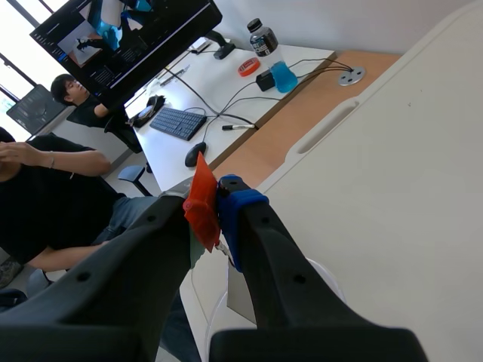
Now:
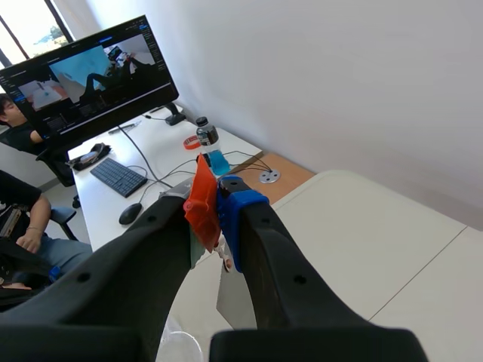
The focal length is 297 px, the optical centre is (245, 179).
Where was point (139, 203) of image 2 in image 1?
[203, 142]
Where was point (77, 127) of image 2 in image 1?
[125, 76]
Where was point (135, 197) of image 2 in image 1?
[197, 137]
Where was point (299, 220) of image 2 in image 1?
[436, 83]
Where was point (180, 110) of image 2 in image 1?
[228, 41]
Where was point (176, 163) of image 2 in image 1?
[233, 91]
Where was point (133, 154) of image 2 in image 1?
[188, 98]
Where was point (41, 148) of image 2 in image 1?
[106, 120]
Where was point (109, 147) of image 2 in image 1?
[163, 97]
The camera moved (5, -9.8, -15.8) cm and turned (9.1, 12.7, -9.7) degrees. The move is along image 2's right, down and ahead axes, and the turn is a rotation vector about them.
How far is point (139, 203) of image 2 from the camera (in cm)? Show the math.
Same point in image 1: (203, 142)
Lens distortion: small
Corrected for the turn = (203, 142) rotated by (-9.1, -12.7, 9.7) degrees = (137, 176)
Parallax in y = 176 - 203 = -27 px
Pixels from centre = 176 - 179 = -3 px
Depth = (focal length × move down - pixels from centre × move ahead) / parallax = (297 × (-9.8) - (-3) × (-15.8)) / (-27) = (-2910.6 - 47.4) / (-27) = -2958 / (-27) = 109.6 cm
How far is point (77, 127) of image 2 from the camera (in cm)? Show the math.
Same point in image 1: (125, 76)
Lens distortion: small
Corrected for the turn = (125, 76) rotated by (-9.1, -12.7, 9.7) degrees = (66, 92)
Parallax in y = 92 - 127 = -35 px
Pixels from centre = 92 - 179 = -87 px
Depth = (focal length × move down - pixels from centre × move ahead) / parallax = (297 × (-9.8) - (-87) × (-15.8)) / (-35) = (-2910.6 - 1374.6) / (-35) = -4285.2 / (-35) = 122.4 cm
